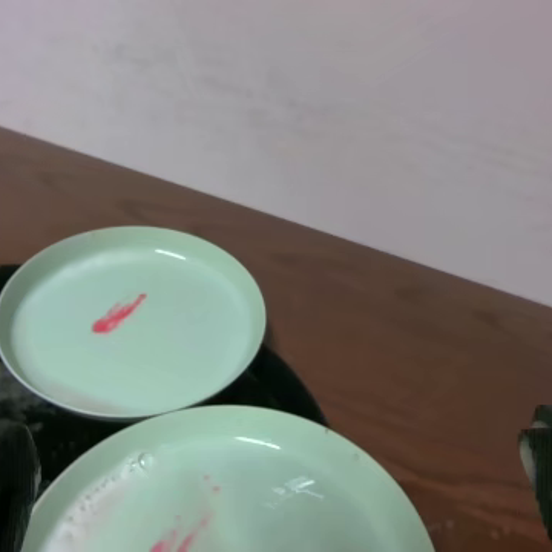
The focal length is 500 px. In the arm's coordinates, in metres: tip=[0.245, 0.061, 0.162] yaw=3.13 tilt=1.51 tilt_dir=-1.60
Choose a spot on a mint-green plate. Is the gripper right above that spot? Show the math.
Mint-green plate: at (129, 308)
Going straight down, the gripper lands: below the image
Error right in the image ≈ -0.077 m
Error up in the image ≈ 0.251 m
Image right, in the arm's axes = (cos(yaw), sin(yaw)) = (cos(3.13), sin(3.13)) = (-1.000, 0.012)
Image up, in the arm's axes = (-sin(yaw), cos(yaw)) = (-0.012, -1.000)
Move = error right · image right + error up · image up = -0.077 · (-1.000, 0.012) + 0.251 · (-0.012, -1.000) = (0.074, -0.252) m
Goal = tip + move = (0.245, 0.061) + (0.074, -0.252) = (0.319, -0.191) m
Length of the move = √(0.074² + (-0.252)²) = 0.263 m
Lined up (within 0.02 m)? 0.263 ≥ 0.02, so no
